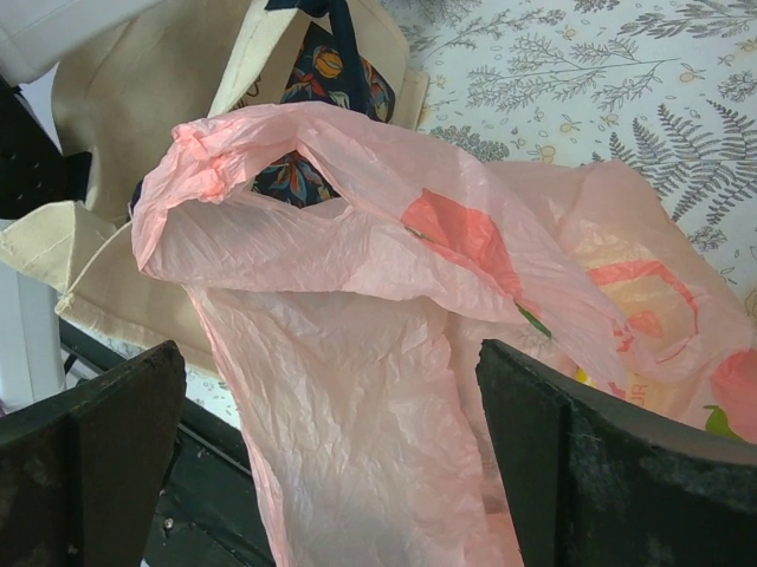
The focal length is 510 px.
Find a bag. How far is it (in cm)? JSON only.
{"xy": [355, 289], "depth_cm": 31.1}
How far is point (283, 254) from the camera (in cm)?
28.5
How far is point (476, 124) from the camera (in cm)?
46.4
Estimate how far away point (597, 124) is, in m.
0.407
